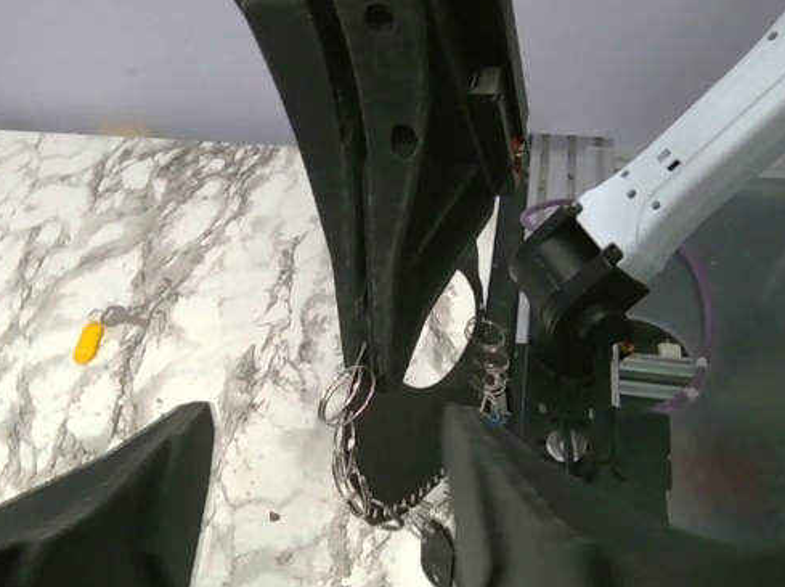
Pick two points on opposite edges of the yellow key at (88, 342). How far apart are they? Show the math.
Physical size: about 4.9 cm
Edge pixels: (81, 365), (96, 320)
Size in pixels = sqrt((96 - 81)^2 + (365 - 320)^2) = 47 px
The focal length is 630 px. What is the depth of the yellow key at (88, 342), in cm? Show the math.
Distance = focal length * physical size / size in pixels = 630 * 4.9 / 47 = 65.7 cm
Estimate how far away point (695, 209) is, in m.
0.399
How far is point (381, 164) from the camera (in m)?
0.181
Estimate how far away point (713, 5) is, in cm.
58.2
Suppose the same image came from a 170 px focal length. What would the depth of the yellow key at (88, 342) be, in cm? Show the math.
Distance = focal length * physical size / size in pixels = 170 * 4.9 / 47 = 17.7 cm
